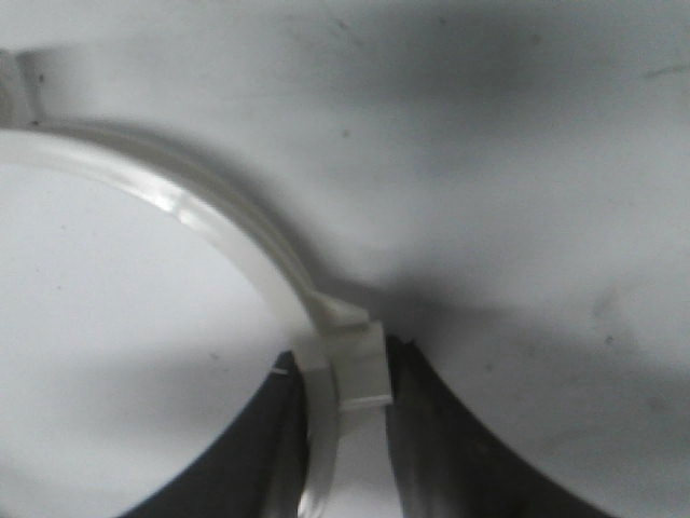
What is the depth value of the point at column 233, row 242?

Around 10.3 cm.

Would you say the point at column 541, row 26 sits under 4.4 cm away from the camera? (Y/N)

N.

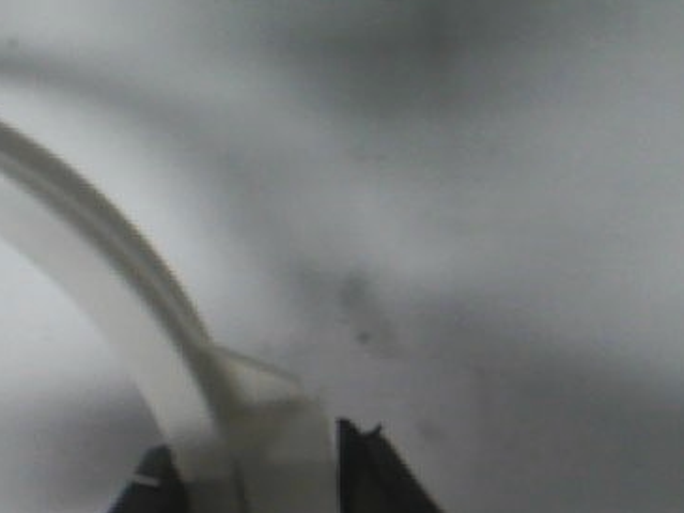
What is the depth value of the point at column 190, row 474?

Around 10.1 cm.

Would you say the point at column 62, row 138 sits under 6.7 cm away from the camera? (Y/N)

N.

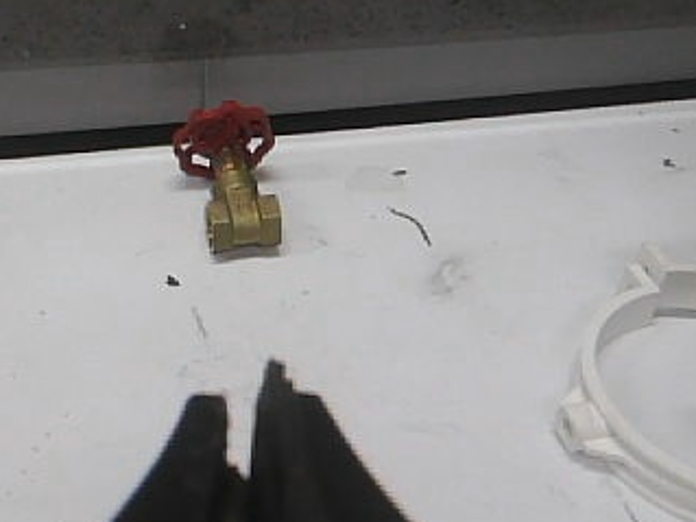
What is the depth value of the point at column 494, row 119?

Around 61.9 cm.

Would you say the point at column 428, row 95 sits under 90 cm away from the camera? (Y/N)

Y.

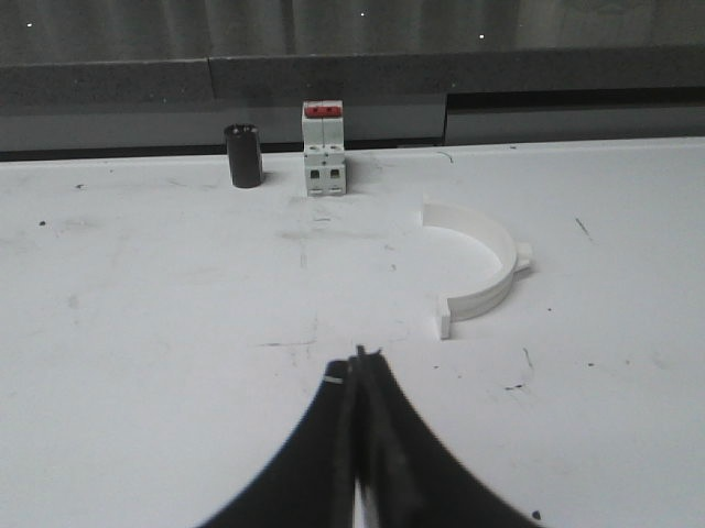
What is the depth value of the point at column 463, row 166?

Around 53.1 cm.

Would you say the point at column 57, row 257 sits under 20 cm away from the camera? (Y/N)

N.

